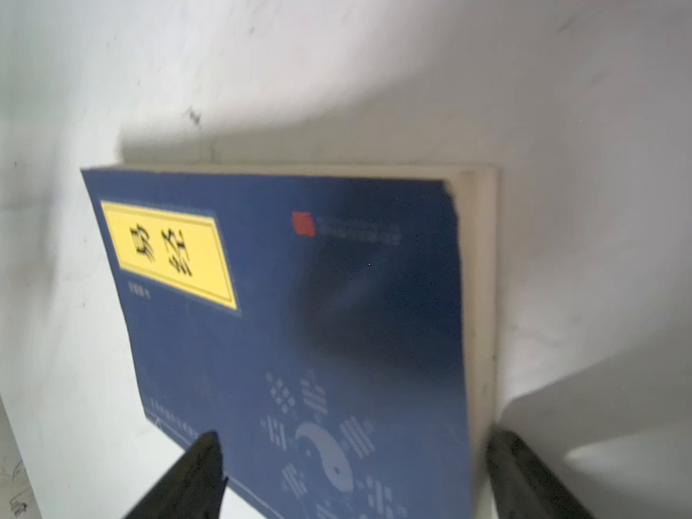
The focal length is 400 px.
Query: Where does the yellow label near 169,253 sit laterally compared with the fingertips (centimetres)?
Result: 6.5 cm to the left
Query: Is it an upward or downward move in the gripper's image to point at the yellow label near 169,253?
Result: up
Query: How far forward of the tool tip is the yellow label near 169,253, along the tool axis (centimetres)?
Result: approximately 5.9 cm
